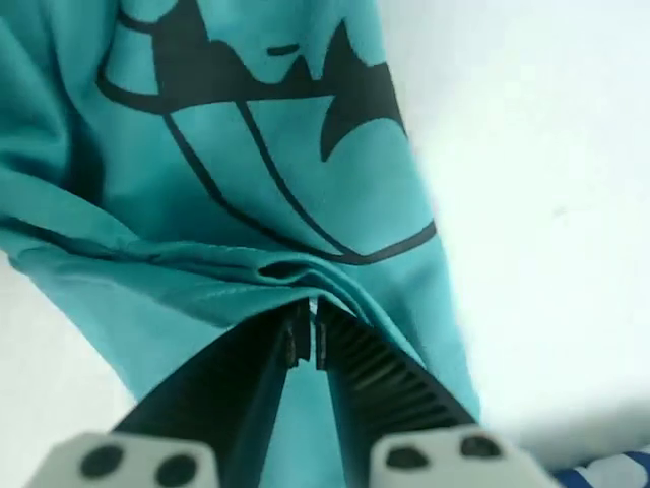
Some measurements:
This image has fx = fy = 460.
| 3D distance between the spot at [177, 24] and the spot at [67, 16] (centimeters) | 2.7 |
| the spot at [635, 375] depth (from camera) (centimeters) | 18.2 |
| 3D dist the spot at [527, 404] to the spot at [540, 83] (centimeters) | 11.9 |
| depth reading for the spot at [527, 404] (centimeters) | 18.1 |
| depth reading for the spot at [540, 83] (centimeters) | 14.2 |
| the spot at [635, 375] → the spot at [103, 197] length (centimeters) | 20.3 |
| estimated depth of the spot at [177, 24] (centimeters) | 11.8 |
